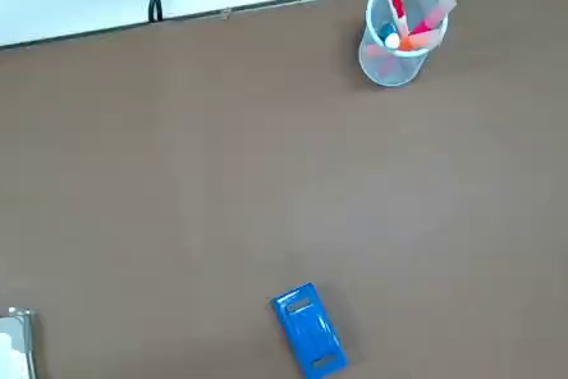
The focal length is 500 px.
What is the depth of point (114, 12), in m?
0.61
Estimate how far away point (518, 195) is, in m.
0.62
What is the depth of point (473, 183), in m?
0.62
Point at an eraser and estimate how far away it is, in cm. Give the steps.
Location: (307, 332)
Edge pixels: (290, 289), (328, 375)
Apparent size = sqrt((328 - 290)^2 + (375 - 289)^2) = 94 px
Physical size ≈ 10.9 cm
Depth = focal length * physical size / apparent size = 500 * 10.9 / 94 = 58.0 cm
